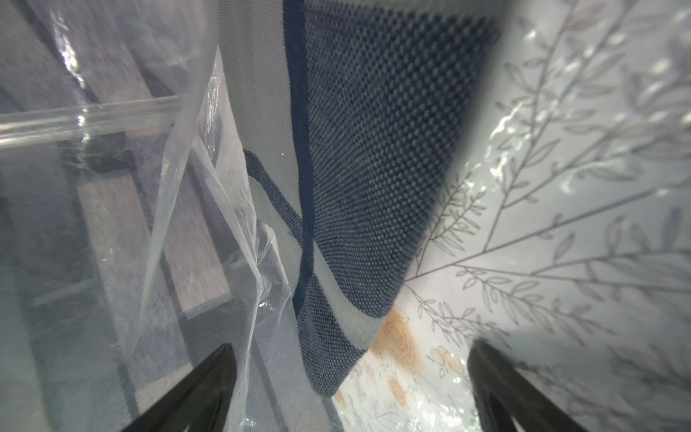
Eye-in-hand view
### how far away is the surface at (x=486, y=100) from the camera in this shot
Use mm.
~65 millimeters

### How far into the scene is the surface at (x=99, y=75), counting from the camera in mm?
~433 millimeters

### Find the depth of the surface at (x=386, y=409). Use mm.
~205 millimeters

